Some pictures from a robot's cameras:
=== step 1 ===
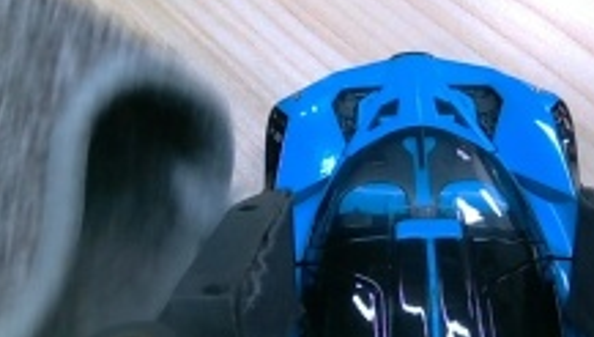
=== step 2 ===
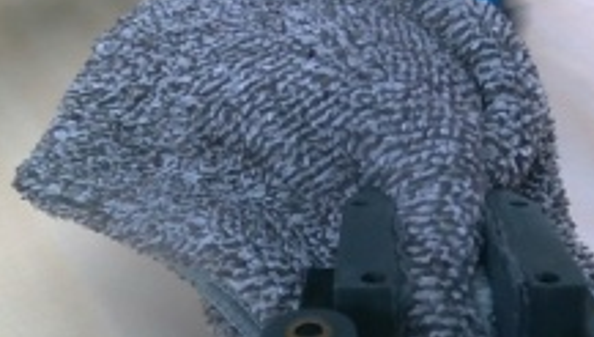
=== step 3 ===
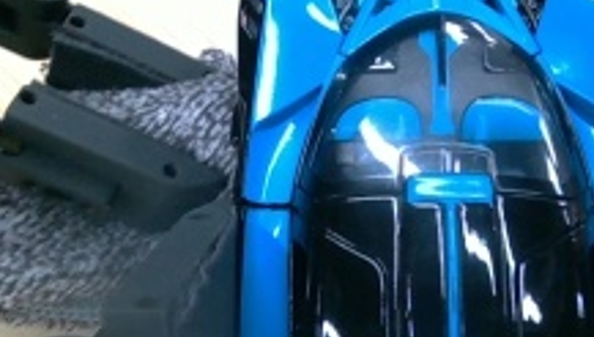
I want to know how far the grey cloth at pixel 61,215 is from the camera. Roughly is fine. Seen from the camera, the grey cloth at pixel 61,215 lies at a depth of 0.13 metres.
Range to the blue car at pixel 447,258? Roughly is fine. The blue car at pixel 447,258 appears at a camera distance of 0.07 metres.
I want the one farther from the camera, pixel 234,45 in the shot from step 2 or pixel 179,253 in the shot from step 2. As for pixel 234,45 in the shot from step 2 and pixel 179,253 in the shot from step 2, the farther away is pixel 234,45 in the shot from step 2.
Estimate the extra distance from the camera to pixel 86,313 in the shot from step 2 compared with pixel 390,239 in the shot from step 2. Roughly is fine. The extra depth of pixel 86,313 in the shot from step 2 over pixel 390,239 in the shot from step 2 is 0.11 metres.
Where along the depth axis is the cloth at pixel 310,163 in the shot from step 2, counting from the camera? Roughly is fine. The cloth at pixel 310,163 in the shot from step 2 sits 0.10 metres from the camera.
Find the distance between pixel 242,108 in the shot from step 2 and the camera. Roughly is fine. The camera sees pixel 242,108 in the shot from step 2 at a depth of 0.11 metres.
